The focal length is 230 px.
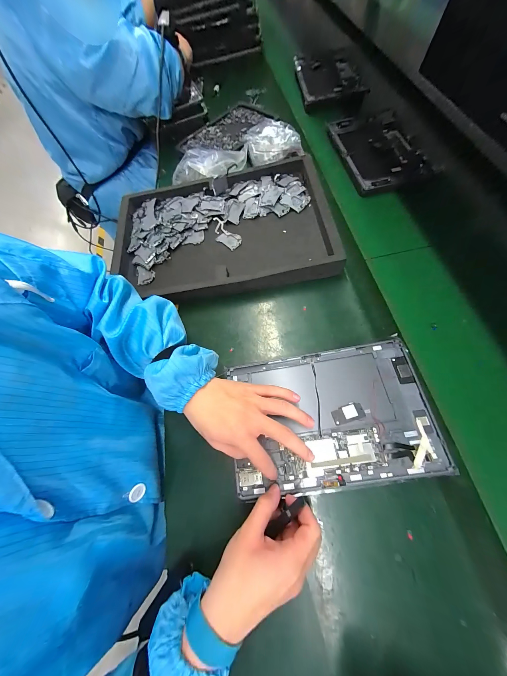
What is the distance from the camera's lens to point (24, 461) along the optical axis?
0.170 meters

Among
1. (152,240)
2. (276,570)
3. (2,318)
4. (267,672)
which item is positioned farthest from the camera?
(152,240)

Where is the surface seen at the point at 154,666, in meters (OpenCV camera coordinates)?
(-0.079, 0.262, 0.180)

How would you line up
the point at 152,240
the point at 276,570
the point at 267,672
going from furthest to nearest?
the point at 152,240
the point at 267,672
the point at 276,570

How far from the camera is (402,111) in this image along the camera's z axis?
594mm

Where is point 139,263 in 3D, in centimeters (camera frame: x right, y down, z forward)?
(-22.5, -14.7, 44.7)

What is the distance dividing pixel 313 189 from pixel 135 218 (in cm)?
38.4

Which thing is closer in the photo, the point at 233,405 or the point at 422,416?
the point at 233,405

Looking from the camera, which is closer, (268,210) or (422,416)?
(422,416)

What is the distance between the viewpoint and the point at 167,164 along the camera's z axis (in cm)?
58.6

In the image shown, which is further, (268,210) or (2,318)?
(268,210)

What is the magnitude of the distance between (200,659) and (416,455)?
283mm

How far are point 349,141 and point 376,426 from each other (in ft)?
2.161

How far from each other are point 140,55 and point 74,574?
832mm

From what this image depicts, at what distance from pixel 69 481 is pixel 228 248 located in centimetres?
40.4

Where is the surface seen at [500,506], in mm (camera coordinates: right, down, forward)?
(308, 210, 281)

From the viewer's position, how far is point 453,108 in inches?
20.93

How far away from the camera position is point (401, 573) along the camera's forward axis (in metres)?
0.254

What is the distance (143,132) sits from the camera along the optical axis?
670mm

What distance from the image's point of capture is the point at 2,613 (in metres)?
0.155

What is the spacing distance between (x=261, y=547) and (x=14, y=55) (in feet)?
3.253

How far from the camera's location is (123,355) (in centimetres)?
29.9

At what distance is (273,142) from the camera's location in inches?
19.62
